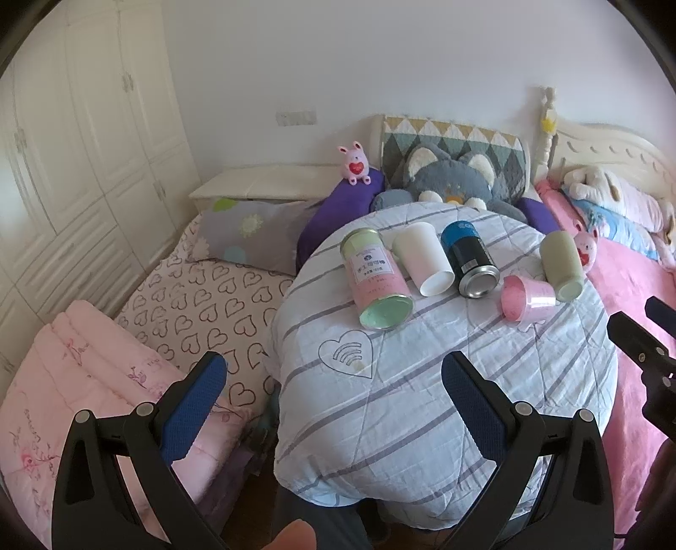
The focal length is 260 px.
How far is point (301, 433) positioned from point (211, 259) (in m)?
1.08

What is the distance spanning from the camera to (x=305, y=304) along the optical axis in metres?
0.35

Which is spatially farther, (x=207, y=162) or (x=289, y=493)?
(x=207, y=162)

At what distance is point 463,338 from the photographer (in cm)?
28.7

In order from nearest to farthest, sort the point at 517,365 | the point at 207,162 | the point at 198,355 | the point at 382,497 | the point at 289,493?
the point at 382,497 → the point at 517,365 → the point at 289,493 → the point at 198,355 → the point at 207,162

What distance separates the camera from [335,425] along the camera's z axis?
0.764 feet

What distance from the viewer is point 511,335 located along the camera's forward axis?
27.8 cm

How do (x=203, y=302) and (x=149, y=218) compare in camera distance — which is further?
(x=149, y=218)

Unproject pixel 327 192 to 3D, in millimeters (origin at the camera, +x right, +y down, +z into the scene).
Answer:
(-22, -393, 1151)

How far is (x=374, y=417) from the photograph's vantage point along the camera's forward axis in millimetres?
232

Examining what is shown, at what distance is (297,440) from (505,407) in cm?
25.9

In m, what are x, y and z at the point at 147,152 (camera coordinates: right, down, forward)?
(-1.225, -0.829, 1.249)

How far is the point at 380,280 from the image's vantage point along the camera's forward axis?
0.28m

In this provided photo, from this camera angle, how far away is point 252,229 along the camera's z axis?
1058 millimetres

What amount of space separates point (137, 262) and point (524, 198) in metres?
2.19

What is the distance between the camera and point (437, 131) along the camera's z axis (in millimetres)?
926

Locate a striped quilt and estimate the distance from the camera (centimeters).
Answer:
(423, 381), 25.4 centimeters

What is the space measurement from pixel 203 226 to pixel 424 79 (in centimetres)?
128.5
